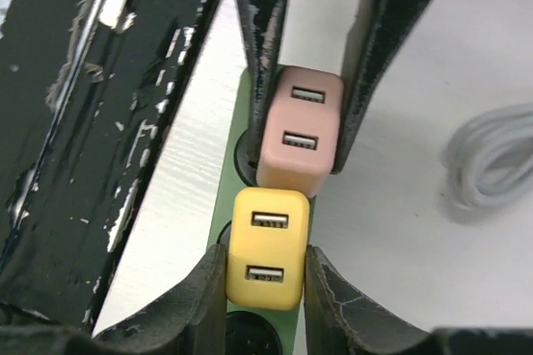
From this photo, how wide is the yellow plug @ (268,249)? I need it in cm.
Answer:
2.4 cm
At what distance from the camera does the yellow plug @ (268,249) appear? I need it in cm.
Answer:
13.4 cm
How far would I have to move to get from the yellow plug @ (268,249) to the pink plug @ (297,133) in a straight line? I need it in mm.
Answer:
42 mm
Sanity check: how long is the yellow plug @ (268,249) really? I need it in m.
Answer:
0.039 m
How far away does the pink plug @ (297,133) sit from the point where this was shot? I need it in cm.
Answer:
14.6 cm
